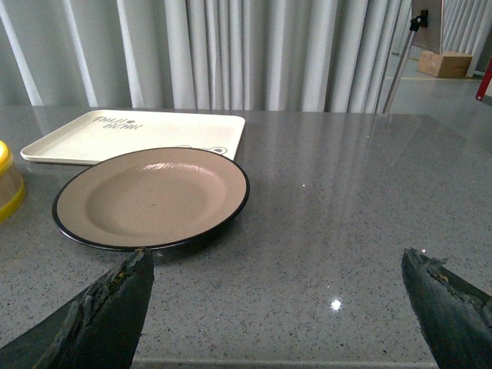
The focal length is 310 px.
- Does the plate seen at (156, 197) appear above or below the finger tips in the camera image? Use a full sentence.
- In the camera image, the plate seen at (156, 197) is above the finger tips.
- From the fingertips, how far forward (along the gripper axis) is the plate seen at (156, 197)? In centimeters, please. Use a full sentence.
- The axial distance from the jaws to the plate seen at (156, 197) is 26.7 cm.
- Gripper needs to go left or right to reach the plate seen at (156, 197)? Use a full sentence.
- The plate seen at (156, 197) lies to the gripper's left.
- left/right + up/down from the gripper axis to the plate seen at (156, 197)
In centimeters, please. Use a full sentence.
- To line the gripper up with the plate seen at (156, 197) in its own frame, it should move 12.7 cm to the left and 14.3 cm down.
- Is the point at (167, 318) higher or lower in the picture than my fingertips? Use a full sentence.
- The point at (167, 318) is lower in the picture.
